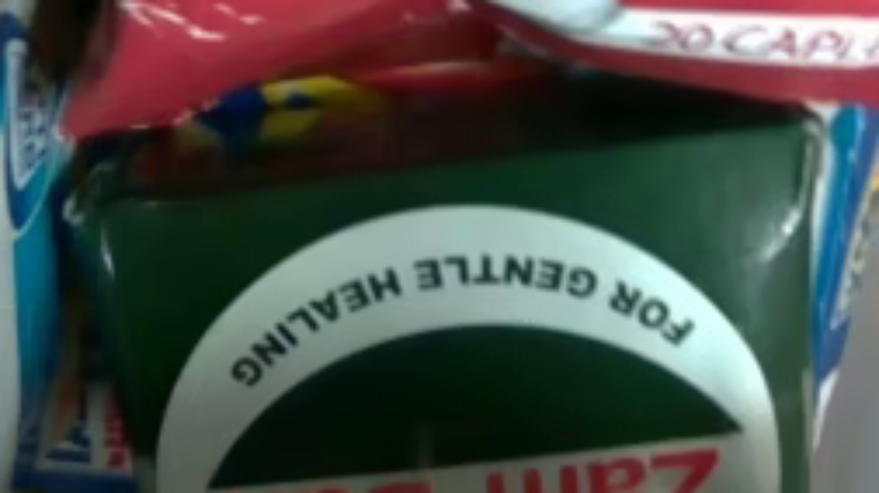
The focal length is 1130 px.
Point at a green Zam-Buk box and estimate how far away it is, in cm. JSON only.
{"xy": [453, 307], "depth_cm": 9.2}
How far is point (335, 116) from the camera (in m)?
0.096
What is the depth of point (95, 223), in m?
0.091
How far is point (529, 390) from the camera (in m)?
0.095
